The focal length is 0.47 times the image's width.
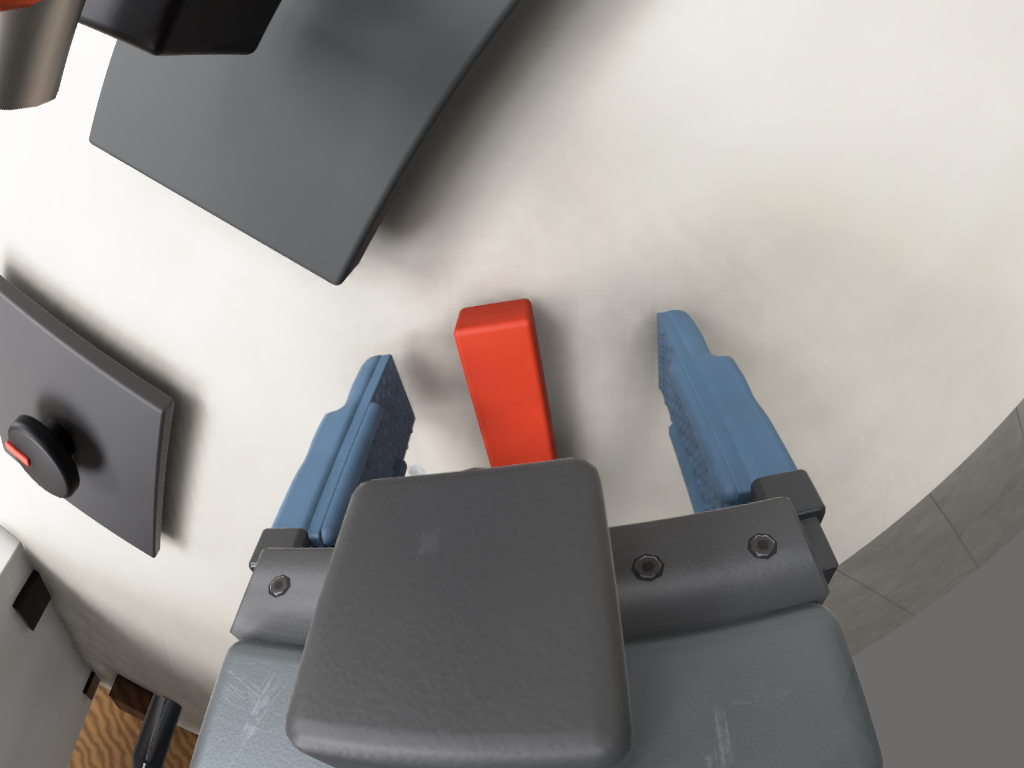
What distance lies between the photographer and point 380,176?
10.5 cm

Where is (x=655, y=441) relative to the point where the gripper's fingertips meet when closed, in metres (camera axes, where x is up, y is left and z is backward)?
(-0.028, -0.053, -0.030)

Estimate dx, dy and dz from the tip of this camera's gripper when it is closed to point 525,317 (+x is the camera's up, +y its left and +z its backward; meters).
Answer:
(0.015, 0.001, 0.016)

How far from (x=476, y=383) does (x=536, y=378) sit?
0.063 feet

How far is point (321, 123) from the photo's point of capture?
9.7 centimetres

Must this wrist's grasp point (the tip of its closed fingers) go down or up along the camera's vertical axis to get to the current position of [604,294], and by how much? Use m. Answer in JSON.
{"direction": "up", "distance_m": 0.024}

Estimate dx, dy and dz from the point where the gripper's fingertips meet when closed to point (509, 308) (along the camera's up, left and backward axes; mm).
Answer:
(18, 6, 9)

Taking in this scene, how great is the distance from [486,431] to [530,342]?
0.123 ft

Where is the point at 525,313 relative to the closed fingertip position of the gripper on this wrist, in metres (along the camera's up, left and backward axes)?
(0.016, 0.001, 0.014)

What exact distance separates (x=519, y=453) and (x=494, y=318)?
0.051m

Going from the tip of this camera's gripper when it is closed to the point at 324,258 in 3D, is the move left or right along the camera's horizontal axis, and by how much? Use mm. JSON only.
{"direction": "left", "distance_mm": 54}

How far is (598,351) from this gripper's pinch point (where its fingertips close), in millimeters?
27

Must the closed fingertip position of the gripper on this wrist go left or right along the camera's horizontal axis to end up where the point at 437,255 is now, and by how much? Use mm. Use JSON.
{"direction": "left", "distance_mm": 29}

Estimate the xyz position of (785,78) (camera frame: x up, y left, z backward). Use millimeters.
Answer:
(92, -82, -109)

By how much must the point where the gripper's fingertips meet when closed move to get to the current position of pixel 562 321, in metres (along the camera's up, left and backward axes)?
(0.016, -0.012, -0.002)

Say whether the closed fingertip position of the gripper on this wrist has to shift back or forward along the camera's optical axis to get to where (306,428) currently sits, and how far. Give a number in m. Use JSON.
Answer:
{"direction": "forward", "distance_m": 0.032}

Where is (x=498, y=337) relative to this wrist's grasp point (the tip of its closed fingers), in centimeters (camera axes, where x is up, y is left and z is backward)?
(0.9, 0.9, 1.5)

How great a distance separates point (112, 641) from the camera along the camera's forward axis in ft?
1.427

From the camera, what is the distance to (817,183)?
0.415ft

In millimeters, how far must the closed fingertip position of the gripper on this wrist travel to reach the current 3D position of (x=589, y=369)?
25
